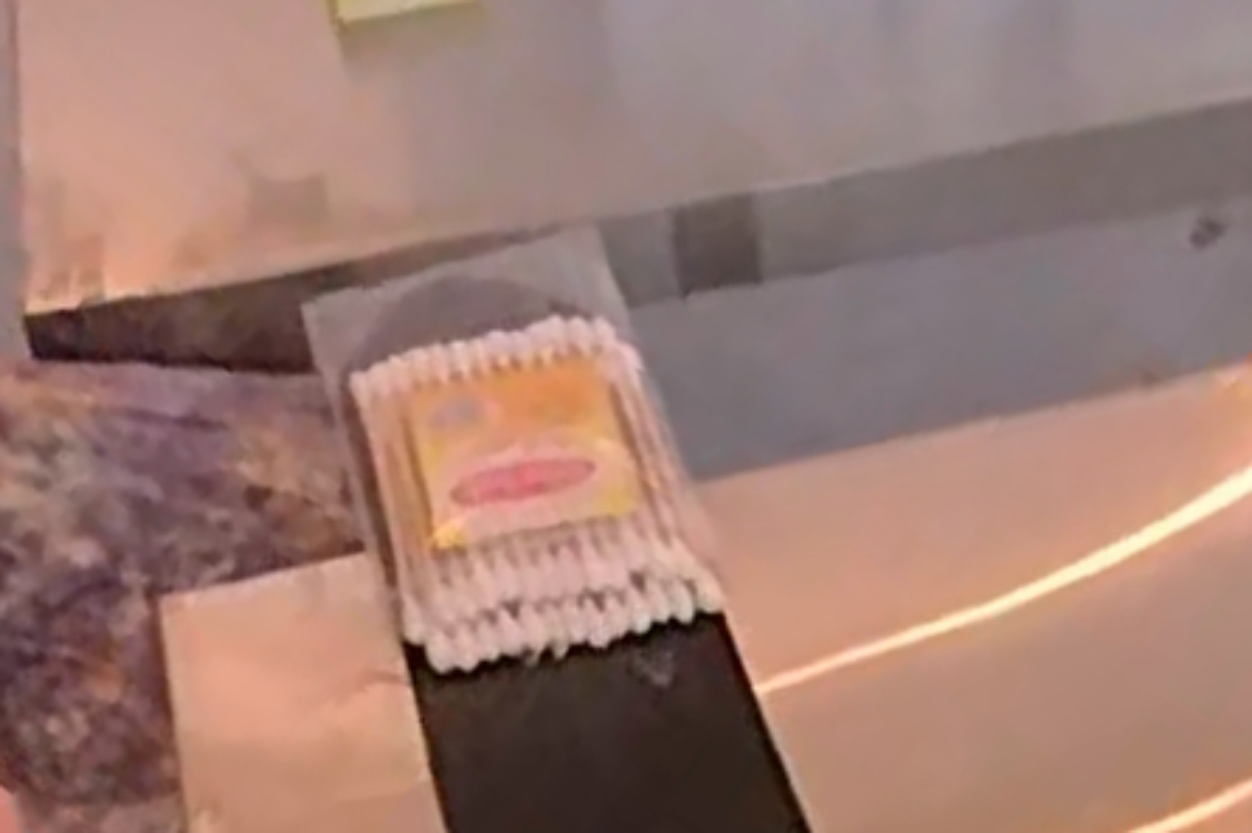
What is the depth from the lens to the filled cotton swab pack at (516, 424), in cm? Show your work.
Edge pixels: (449, 262), (575, 652)
Physical size across the line of sight ≈ 8.4 cm
Size in pixels = sqrt((575 - 449)^2 + (652 - 262)^2) = 410 px
Focal length ≈ 2140 px
Distance from the camera = focal length * physical size / size in pixels = 2140 * 8.4 / 410 = 43.8 cm
